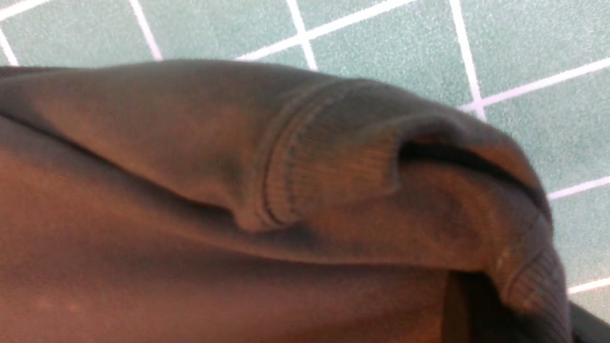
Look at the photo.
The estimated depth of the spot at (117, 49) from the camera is twenty centimetres.
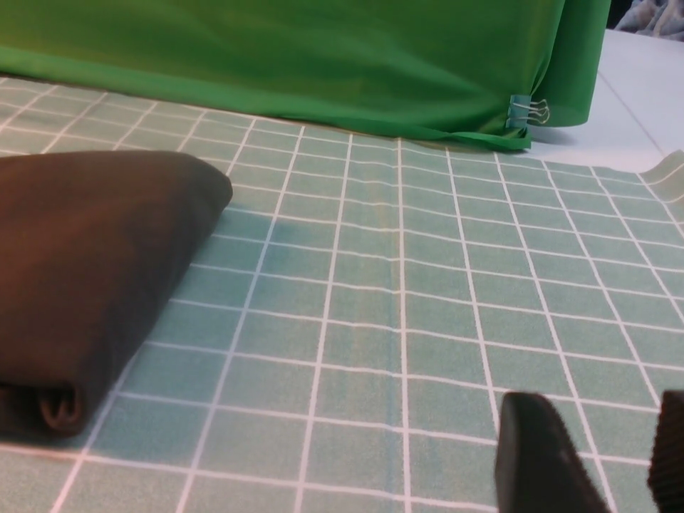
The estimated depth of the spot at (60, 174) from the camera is forty centimetres.
